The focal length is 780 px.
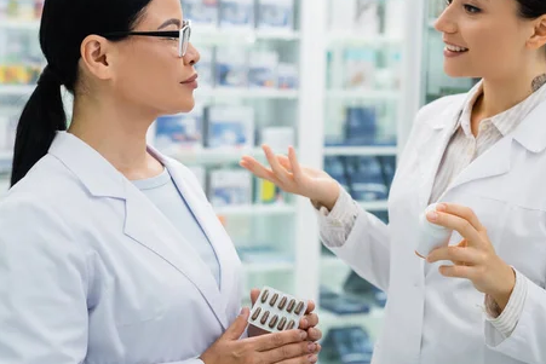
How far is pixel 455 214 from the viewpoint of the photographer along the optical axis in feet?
4.67

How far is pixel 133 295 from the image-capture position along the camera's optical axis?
1.42 metres

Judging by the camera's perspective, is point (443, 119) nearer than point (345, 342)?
Yes

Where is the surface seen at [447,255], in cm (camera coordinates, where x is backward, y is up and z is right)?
(-143, -14, 32)

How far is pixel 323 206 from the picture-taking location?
204 centimetres

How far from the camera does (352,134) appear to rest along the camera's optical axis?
5038 millimetres

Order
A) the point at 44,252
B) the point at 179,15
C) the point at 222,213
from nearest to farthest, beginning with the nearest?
the point at 44,252 → the point at 179,15 → the point at 222,213

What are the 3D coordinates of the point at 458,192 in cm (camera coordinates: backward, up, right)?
(-173, -2, 41)

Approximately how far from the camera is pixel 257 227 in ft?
16.9

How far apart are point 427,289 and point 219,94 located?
9.64 ft

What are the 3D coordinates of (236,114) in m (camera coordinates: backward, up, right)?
(-4.69, 0.41, -0.22)

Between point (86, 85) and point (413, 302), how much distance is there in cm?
87

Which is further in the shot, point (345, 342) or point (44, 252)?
point (345, 342)

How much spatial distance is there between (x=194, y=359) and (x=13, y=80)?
126 inches

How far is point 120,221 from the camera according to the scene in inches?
57.8

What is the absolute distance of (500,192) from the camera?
167 cm

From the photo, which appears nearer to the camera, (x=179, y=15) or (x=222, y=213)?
(x=179, y=15)

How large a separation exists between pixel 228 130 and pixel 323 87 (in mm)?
625

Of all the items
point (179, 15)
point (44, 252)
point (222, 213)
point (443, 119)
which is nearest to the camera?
point (44, 252)

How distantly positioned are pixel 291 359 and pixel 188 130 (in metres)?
3.17

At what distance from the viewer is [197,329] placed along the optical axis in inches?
59.5

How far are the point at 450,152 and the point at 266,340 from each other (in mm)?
713

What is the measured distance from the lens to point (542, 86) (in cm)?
175
